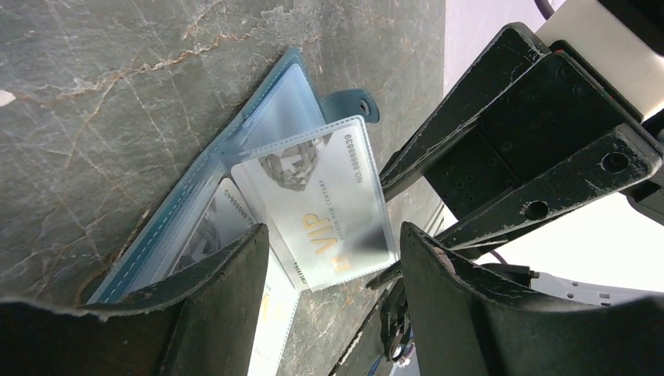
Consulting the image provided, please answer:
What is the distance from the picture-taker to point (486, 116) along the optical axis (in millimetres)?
164

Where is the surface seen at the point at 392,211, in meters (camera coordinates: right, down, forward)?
(0.062, 0.026, 0.381)

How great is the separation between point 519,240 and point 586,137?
59.8 centimetres

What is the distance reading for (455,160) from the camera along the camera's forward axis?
0.191 metres

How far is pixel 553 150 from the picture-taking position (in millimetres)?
154

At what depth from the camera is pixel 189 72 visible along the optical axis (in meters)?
0.128

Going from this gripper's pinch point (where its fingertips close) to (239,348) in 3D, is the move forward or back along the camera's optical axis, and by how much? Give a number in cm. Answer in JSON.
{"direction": "back", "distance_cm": 4.6}

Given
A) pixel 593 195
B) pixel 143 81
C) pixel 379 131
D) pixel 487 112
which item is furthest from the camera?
pixel 379 131

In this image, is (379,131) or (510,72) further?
(379,131)

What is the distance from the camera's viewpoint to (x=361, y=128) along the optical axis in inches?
5.14

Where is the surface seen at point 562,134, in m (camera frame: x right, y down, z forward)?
(0.100, -0.024, 0.149)

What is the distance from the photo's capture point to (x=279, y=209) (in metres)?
0.150

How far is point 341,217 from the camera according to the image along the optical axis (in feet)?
0.500

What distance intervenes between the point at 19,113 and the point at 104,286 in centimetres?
5.4

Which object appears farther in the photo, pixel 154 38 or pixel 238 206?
pixel 238 206

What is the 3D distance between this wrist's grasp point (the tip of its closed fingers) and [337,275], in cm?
3.6

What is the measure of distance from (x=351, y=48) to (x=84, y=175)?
0.204 m

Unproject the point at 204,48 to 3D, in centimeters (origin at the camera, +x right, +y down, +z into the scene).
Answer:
(-5.3, -5.5, 13.3)

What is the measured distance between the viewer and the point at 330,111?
0.710 ft

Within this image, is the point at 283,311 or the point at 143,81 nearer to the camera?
the point at 143,81

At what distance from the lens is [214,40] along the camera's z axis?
0.137 meters

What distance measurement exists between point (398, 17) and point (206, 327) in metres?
0.357

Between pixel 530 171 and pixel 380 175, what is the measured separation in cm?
7.3

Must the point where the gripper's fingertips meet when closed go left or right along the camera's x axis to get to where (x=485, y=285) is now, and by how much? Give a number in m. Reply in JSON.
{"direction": "right", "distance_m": 0.037}

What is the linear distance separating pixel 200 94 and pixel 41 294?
3.26 inches

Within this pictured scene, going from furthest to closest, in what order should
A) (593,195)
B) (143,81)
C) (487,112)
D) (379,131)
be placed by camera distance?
(379,131) > (487,112) > (593,195) > (143,81)

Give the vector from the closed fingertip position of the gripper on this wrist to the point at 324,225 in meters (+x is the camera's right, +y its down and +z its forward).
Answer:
(-0.004, -0.002, 0.005)
